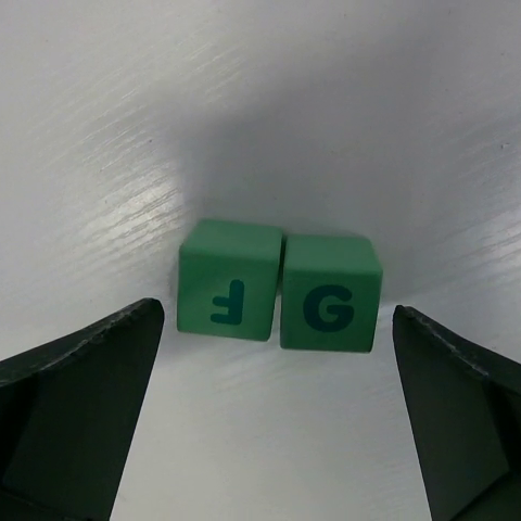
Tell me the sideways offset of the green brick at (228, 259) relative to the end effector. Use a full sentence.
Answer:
The lateral move that lines the hand up with the green brick at (228, 259) is 12 millimeters to the left.
